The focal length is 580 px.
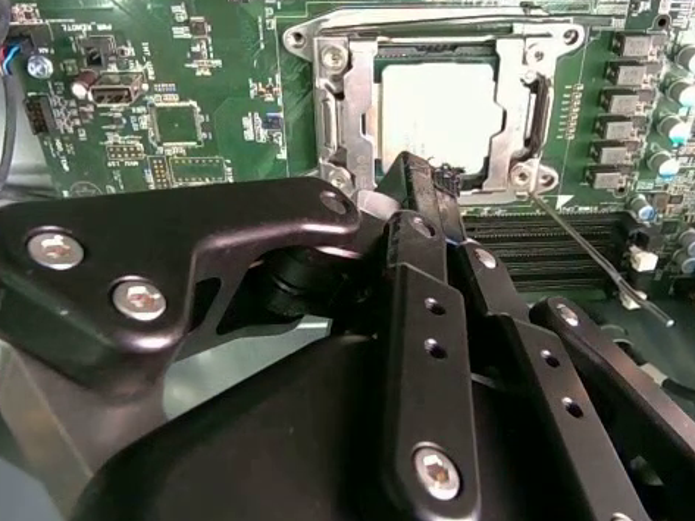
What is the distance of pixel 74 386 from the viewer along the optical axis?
0.238ft

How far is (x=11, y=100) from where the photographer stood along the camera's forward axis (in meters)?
0.17

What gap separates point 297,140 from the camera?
0.703 feet

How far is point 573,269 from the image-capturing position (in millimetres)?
249

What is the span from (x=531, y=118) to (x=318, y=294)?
131 millimetres

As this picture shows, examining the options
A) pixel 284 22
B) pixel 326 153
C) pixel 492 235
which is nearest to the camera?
pixel 284 22

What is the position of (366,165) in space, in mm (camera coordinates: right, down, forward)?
(7, -35, 212)

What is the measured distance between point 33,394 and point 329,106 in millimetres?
149

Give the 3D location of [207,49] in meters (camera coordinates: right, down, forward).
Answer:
(-0.047, -0.072, 0.195)

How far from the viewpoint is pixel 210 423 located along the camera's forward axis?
0.07 metres

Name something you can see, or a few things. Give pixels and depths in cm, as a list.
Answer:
- cpu cover (344, 106): 19.9 cm

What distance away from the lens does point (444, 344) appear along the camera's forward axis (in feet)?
0.28

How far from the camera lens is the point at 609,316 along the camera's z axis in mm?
254

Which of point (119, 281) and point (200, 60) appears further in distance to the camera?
point (200, 60)

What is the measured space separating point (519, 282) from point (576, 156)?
0.06 meters

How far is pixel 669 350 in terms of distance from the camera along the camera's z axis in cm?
23.6

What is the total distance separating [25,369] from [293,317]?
0.166ft

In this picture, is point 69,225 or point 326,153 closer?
point 69,225
